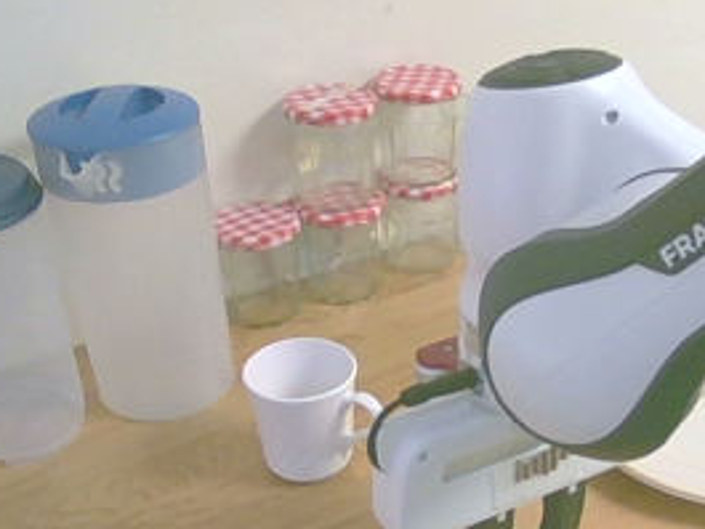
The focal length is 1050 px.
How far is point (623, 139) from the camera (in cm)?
47.2
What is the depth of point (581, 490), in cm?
65.0
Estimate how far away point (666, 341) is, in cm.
38.5
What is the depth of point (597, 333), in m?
0.394
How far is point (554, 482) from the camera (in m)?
0.622
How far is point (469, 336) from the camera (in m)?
0.555
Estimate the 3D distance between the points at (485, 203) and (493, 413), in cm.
12.1
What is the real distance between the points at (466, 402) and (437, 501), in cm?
5.7
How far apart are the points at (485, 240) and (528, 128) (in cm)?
6.1
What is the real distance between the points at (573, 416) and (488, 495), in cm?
19.1
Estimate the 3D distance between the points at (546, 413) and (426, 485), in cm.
16.0
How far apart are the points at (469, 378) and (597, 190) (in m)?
0.128
